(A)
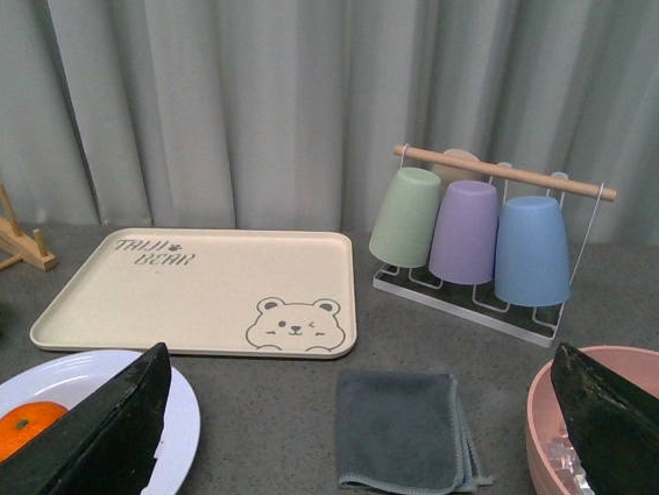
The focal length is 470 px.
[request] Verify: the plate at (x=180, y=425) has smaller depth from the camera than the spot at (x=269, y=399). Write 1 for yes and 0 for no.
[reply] 1
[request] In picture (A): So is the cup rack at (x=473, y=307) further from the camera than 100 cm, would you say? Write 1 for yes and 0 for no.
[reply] 0
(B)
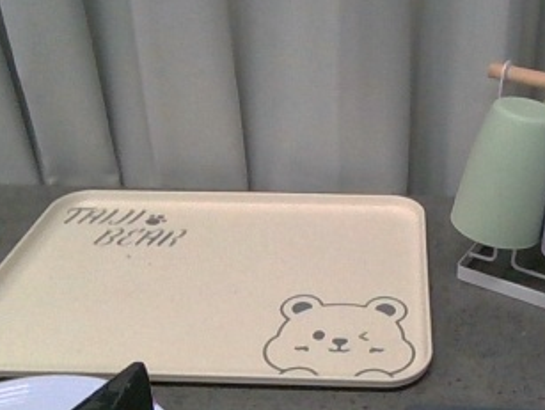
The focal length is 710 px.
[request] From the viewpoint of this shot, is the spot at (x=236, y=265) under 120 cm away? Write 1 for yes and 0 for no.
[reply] 1
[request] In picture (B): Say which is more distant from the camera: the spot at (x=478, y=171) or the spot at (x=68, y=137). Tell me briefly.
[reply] I think the spot at (x=68, y=137).
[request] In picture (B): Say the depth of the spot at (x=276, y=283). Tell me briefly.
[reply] Estimated at 64.2 cm.
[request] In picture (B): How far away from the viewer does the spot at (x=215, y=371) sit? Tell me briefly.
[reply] The spot at (x=215, y=371) sits about 53.8 cm away.
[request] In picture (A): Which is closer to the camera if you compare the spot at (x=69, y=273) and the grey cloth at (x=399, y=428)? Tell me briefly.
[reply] Looks like the grey cloth at (x=399, y=428).
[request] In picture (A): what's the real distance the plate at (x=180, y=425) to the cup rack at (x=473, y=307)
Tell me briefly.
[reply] 37.9 cm or so.
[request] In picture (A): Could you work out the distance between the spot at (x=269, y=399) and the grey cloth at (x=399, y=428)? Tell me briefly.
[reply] Straight line: 13.2 cm.
